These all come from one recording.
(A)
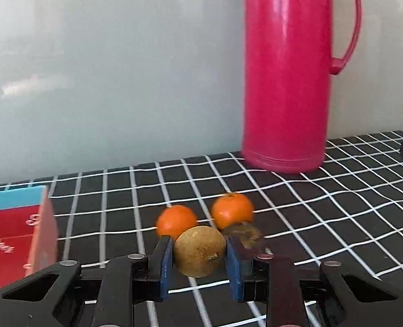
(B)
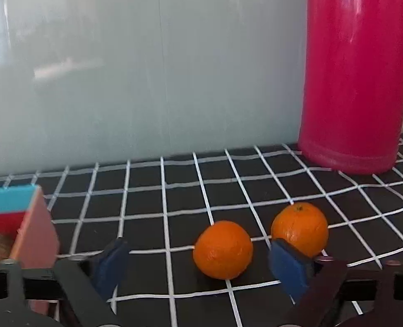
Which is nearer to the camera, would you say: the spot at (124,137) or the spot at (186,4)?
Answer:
spot at (186,4)
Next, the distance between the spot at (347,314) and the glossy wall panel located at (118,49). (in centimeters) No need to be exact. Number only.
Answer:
35
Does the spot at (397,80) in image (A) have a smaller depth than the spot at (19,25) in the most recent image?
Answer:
no
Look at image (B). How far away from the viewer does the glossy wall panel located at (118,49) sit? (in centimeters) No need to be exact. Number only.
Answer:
34
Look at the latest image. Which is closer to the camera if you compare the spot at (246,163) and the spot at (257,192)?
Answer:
spot at (257,192)
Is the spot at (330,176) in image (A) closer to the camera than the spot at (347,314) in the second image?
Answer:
no
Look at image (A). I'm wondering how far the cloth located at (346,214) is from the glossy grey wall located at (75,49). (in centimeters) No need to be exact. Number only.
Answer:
43
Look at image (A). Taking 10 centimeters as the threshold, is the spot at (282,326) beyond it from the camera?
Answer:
no
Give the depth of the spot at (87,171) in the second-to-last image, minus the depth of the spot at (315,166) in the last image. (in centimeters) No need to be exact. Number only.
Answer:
14
